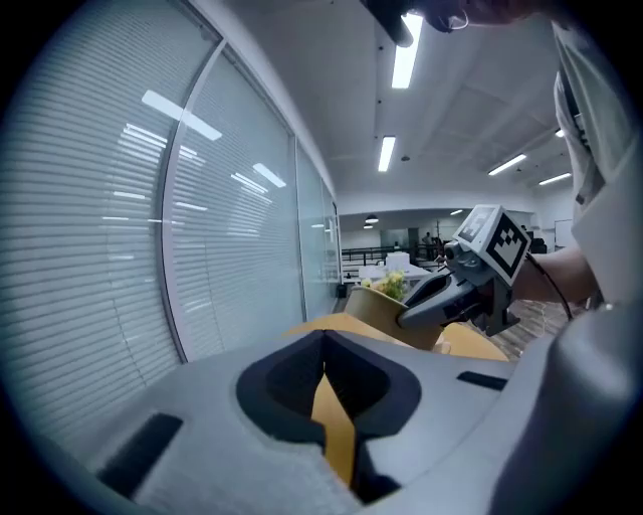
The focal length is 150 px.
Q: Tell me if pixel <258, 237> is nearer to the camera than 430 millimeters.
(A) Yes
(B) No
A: B
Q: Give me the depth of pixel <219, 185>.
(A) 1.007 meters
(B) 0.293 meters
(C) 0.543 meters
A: C
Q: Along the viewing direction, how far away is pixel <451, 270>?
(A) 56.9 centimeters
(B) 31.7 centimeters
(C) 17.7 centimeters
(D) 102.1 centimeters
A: C
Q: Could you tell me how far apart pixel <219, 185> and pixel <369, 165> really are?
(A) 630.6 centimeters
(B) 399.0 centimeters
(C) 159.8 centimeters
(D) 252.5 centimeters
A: B
